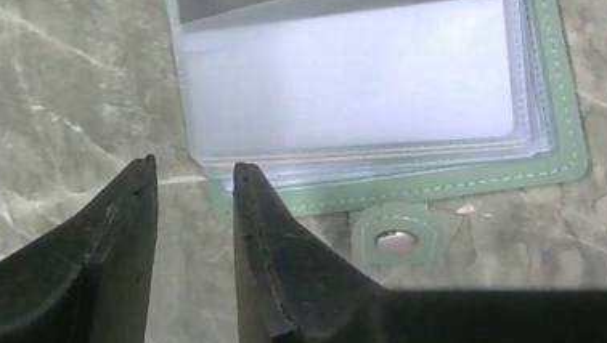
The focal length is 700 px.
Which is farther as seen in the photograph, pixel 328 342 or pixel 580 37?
pixel 580 37

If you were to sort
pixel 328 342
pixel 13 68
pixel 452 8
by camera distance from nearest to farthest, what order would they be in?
1. pixel 328 342
2. pixel 452 8
3. pixel 13 68

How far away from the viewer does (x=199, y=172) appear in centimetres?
21.8

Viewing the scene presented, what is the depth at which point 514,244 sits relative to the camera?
0.659 ft

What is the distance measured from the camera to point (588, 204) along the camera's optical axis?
7.62 inches

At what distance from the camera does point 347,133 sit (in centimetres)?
19.0

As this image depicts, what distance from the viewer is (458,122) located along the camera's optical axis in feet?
0.60

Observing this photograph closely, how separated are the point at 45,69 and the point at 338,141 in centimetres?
10.2

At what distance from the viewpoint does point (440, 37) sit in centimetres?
17.8

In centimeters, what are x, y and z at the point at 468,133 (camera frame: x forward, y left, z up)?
(18.3, -4.1, 1.0)

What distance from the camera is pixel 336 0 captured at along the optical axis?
0.597 feet

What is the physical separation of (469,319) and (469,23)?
151mm

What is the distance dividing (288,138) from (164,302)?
0.257ft

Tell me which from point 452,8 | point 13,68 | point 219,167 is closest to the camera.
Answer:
point 452,8

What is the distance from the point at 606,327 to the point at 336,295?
47 mm

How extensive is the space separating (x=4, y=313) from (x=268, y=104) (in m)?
0.13

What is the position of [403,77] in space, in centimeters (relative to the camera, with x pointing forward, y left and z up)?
(18.3, -2.5, 2.5)

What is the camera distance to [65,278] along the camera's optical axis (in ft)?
0.27

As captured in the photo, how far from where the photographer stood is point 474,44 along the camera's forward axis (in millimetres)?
177

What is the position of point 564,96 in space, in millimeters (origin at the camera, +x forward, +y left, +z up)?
(185, -66, 20)

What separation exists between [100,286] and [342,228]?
126 mm

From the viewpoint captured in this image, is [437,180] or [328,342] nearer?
[328,342]

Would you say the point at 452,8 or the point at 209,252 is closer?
the point at 452,8
